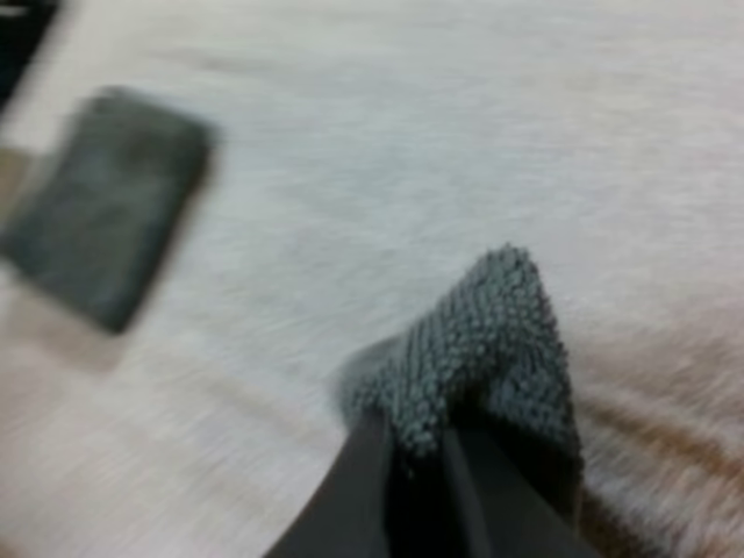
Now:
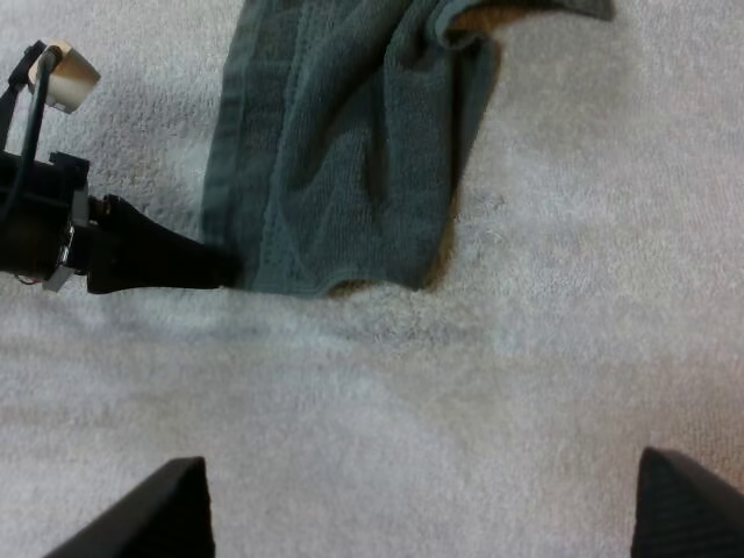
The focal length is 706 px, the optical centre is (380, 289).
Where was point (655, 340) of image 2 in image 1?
out of view
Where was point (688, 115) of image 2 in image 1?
out of view
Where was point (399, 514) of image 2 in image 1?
out of view
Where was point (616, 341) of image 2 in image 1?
out of view
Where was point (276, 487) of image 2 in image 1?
out of view
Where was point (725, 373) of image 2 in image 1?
out of view
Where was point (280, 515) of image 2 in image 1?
out of view
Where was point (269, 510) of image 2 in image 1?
out of view
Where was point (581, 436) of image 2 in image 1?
out of view
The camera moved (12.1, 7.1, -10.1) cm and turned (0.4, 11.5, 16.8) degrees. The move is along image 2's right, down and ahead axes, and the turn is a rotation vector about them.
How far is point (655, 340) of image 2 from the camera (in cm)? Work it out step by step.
Match in image 1: out of view, so can't triangulate
Depth by eye ~ 36.6 cm
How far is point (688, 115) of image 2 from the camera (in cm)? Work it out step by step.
Match in image 1: out of view, so can't triangulate
Depth by eye ~ 38.0 cm
